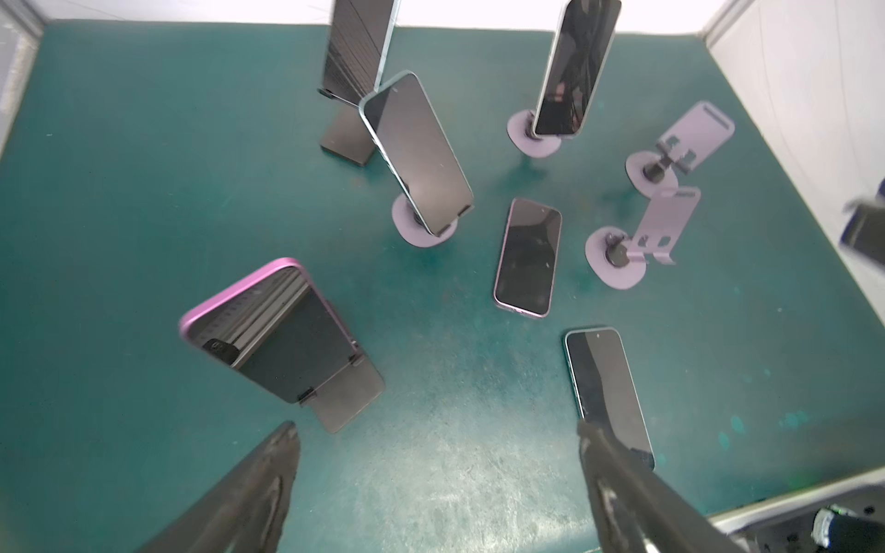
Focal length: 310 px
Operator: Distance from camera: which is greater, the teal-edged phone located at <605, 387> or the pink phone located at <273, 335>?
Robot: the teal-edged phone
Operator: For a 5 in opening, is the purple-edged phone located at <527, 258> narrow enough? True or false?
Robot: true
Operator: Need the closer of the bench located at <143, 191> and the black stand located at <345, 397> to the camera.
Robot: the black stand
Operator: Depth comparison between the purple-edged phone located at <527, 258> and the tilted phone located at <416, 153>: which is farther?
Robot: the purple-edged phone
